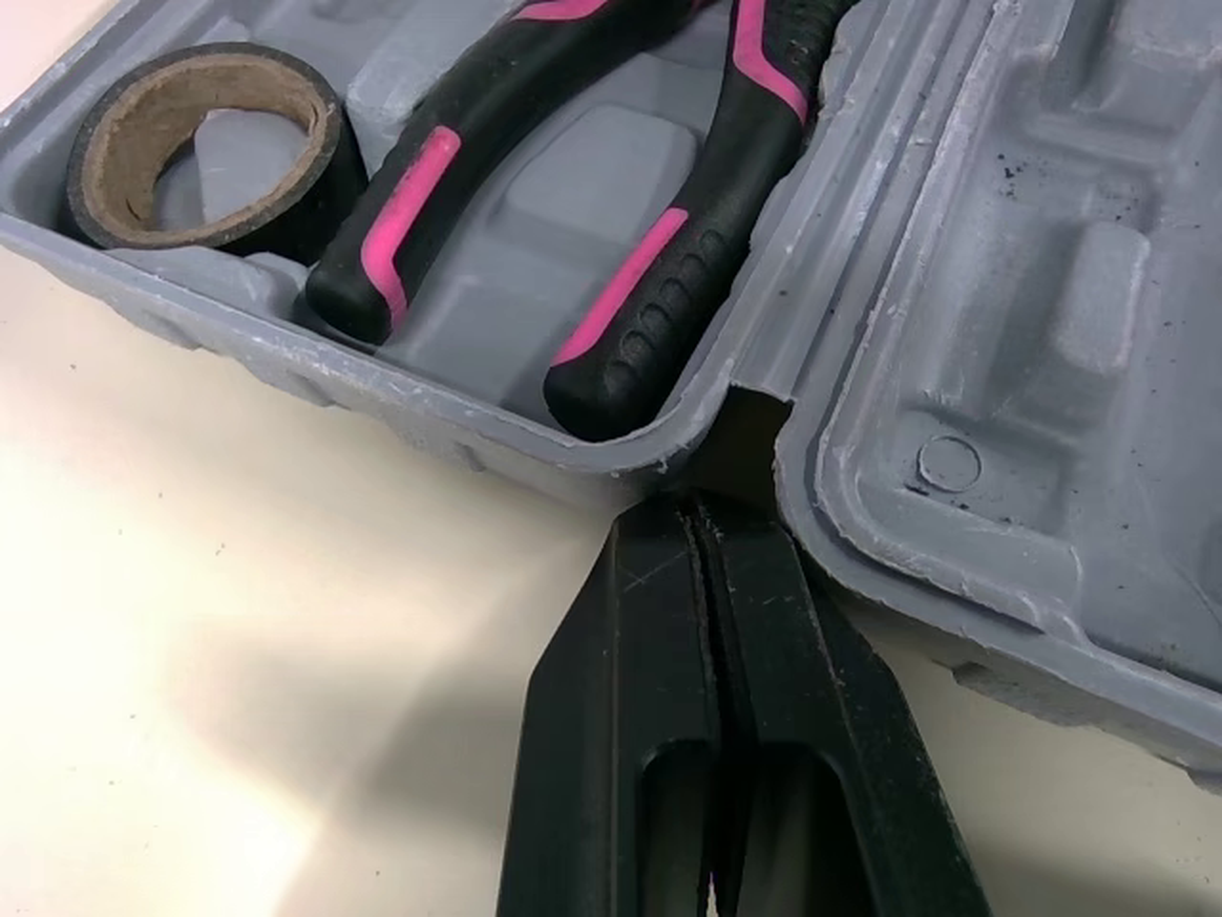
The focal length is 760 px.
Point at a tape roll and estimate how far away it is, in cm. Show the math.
Position in the image: (155, 109)
Endpoints: (76, 137), (360, 159)
Size in pixels = √((360 − 76)² + (159 − 137)²) = 285 px
Real size ≈ 4.3 cm
Distance from the camera = focal length × real size / size in pixels = 760 × 4.3 / 285 = 11.5 cm
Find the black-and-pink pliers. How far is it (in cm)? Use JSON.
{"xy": [608, 383], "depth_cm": 8.7}
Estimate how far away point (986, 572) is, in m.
0.071
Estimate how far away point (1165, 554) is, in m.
0.081
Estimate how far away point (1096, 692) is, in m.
0.071
